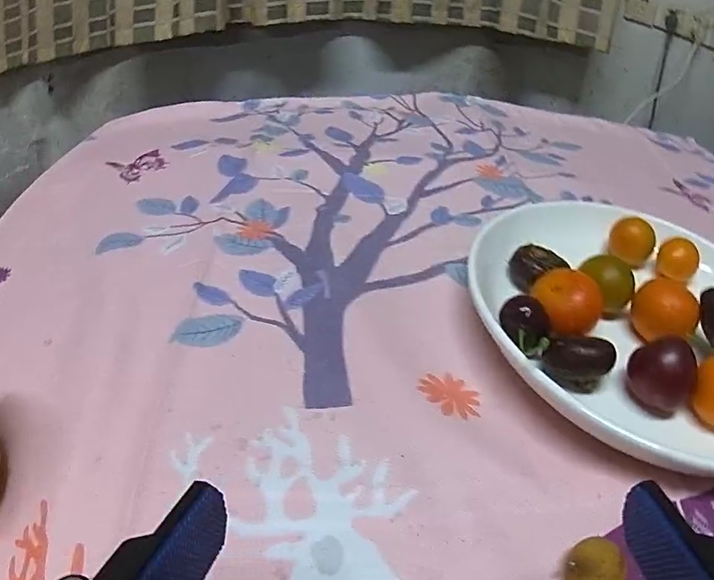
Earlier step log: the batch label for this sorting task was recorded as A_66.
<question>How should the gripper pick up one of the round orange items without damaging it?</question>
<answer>Gently, with a light, even squeeze.</answer>
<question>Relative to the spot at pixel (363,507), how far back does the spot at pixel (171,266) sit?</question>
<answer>5.4 inches</answer>
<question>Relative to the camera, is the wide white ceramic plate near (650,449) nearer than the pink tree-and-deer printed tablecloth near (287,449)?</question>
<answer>yes</answer>
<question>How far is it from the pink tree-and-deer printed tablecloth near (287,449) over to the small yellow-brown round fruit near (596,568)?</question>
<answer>5.5 inches</answer>
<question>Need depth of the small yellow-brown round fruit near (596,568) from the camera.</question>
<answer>5.7 inches</answer>
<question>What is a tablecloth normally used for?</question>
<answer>It covers a table to protect and decorate it.</answer>
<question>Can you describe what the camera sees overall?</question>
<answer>A table is covered with a pink cloth printed with a tree, leaves, flowers and white antlers. On the right is a white dish of small orange, green and dark purple produce, and the dark blue gripper tips show at the bottom. Behind the table are a grey wall and the bottom of a checked curtain.</answer>
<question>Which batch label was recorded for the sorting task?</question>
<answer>A_66</answer>
